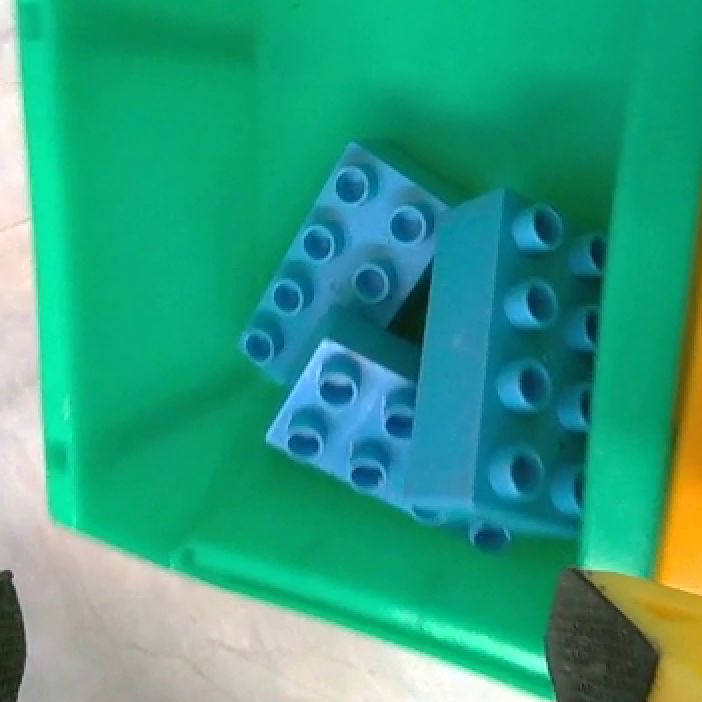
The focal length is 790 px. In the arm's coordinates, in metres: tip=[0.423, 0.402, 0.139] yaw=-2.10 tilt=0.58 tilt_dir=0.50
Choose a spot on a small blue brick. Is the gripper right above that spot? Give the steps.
Small blue brick: pixel (363, 251)
Going straight down, the gripper lands at: (443, 456)
Error right in the image: about -0.030 m
Error up in the image: about 0.034 m
Image right, in the arm's axes = (cos(yaw), sin(yaw)) = (cos(-2.10), sin(-2.10)) = (-0.505, -0.863)
Image up, in the arm's axes = (-sin(yaw), cos(yaw)) = (0.863, -0.505)
Move = error right * image right + error up * image up = -0.030 * (-0.505, -0.863) + 0.034 * (0.863, -0.505) = (0.044, 0.009) m
Goal = tip + move = (0.423, 0.402) + (0.044, 0.009) = (0.467, 0.411) m
Distance to move = sqrt(0.044^2 + 0.009^2) = 0.045 m
Lined up (within 0.02 m)? 0.045 >= 0.02, so no
